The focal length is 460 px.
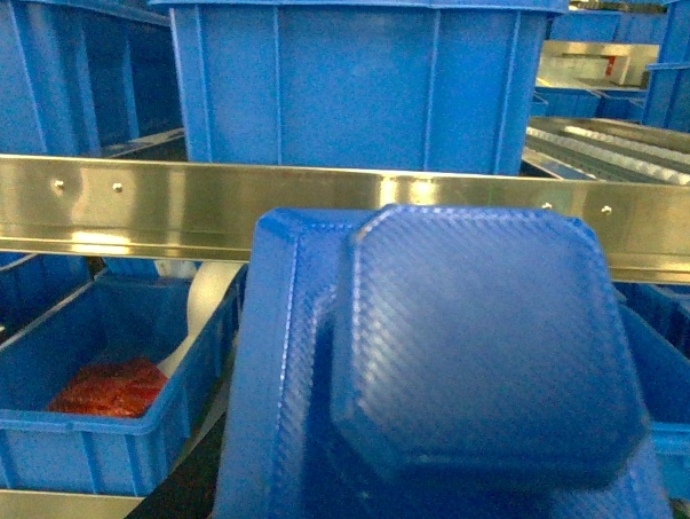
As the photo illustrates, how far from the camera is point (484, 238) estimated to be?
0.070m

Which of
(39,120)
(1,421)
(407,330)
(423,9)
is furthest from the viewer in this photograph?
(1,421)

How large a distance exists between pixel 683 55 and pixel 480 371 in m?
1.419

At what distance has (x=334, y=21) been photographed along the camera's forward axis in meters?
0.388

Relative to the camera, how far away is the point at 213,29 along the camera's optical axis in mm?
396

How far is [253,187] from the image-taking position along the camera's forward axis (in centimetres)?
43.2

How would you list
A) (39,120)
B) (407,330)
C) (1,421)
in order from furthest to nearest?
(1,421) > (39,120) > (407,330)

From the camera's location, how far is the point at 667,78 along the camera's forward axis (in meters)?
1.154

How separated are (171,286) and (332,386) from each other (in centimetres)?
111.6

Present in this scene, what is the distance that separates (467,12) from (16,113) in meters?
0.428

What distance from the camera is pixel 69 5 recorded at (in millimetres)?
438

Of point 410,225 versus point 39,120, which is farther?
point 39,120

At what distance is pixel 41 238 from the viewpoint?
46.6 cm

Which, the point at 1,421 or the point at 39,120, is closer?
the point at 39,120

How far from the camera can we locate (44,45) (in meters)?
0.437

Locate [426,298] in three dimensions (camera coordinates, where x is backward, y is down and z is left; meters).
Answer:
(-0.065, 0.006, -0.011)

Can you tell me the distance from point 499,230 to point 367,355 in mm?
29

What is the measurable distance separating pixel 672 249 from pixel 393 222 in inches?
19.27

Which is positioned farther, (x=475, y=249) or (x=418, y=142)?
(x=418, y=142)

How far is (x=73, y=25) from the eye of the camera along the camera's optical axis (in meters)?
0.457

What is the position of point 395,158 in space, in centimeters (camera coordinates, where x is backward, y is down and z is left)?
(-43.3, -9.3, -4.7)

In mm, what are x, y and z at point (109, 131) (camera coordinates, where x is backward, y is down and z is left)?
(-523, -142, 261)

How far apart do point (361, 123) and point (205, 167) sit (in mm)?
146
